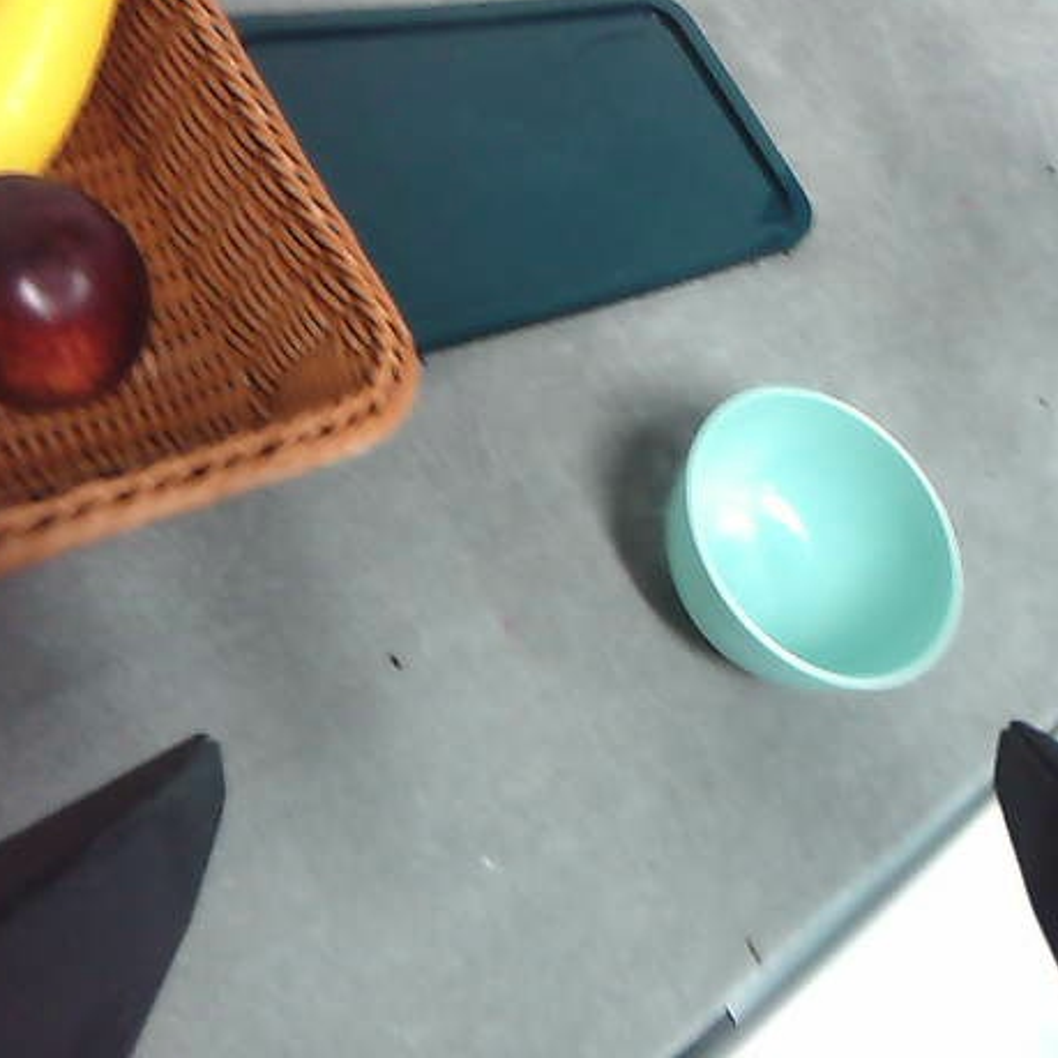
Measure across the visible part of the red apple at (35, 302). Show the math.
Actual size ≈ 6.4 cm
Endpoints: (35, 178), (35, 406)
Size in pixels = 406 − 178 = 228 px
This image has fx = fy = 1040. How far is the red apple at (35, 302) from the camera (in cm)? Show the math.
Depth = focal length × actual size ÷ size in pixels = 1040 × 6.4 ÷ 228 = 29.2 cm
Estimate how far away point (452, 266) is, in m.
0.430
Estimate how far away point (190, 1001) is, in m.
0.288
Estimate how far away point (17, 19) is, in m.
0.323
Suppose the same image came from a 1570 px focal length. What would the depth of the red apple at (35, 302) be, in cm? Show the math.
Depth = focal length × actual size ÷ size in pixels = 1570 × 6.4 ÷ 228 = 44.1 cm
